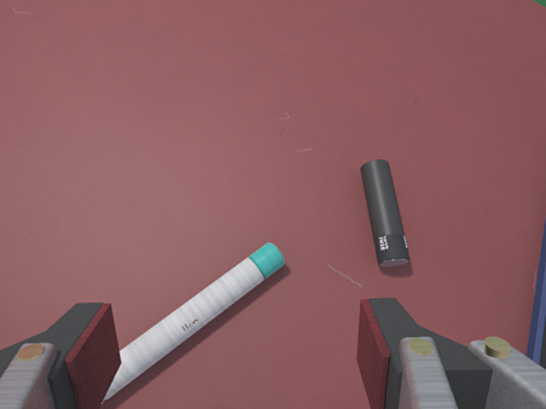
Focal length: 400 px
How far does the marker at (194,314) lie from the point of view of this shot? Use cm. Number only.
16.1
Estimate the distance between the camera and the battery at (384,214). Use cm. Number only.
18.1
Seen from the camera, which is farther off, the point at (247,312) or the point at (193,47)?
point at (193,47)
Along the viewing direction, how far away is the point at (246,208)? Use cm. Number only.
19.4
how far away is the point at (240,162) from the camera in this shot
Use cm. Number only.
20.4
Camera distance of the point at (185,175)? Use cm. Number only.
19.9
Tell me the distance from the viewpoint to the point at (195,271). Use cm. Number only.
18.1
